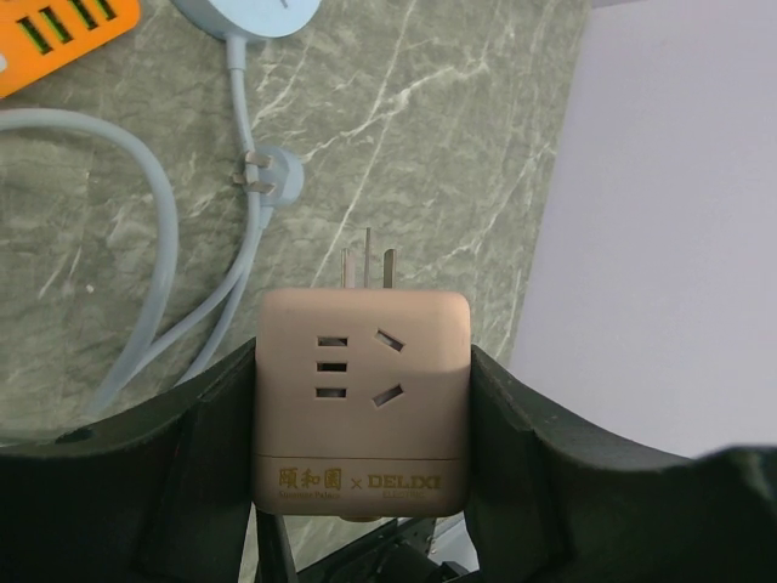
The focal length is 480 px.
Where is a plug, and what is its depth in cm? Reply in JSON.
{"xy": [362, 424], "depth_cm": 11.5}
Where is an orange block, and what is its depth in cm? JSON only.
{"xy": [44, 33], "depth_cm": 18.5}
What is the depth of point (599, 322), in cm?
67.3
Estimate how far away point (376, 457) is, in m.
0.114
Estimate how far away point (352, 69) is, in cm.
35.2
